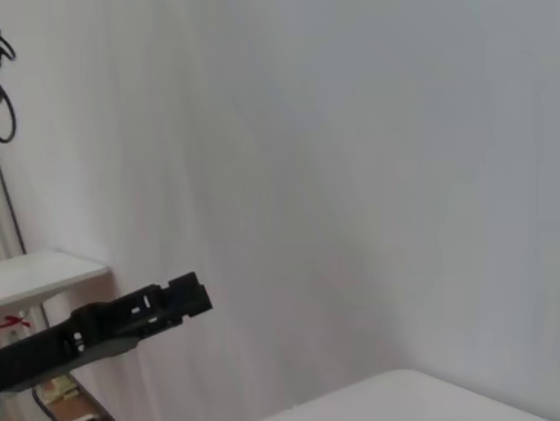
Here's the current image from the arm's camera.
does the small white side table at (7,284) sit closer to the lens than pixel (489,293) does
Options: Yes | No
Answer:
No
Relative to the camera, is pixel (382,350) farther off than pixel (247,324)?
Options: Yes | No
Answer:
No
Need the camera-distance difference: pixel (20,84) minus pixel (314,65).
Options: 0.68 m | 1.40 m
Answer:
1.40 m
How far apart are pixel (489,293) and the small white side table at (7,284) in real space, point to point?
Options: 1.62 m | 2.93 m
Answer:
1.62 m
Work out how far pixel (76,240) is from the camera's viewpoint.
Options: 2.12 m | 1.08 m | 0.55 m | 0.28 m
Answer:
2.12 m
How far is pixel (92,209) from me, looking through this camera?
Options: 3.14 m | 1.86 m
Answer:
1.86 m
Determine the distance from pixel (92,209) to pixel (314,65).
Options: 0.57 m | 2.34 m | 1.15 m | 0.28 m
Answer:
1.15 m
